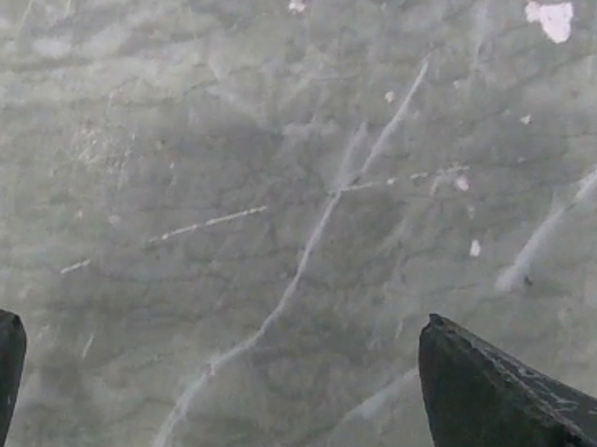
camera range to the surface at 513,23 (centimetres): 18.2
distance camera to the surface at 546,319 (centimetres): 16.8
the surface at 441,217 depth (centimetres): 17.2
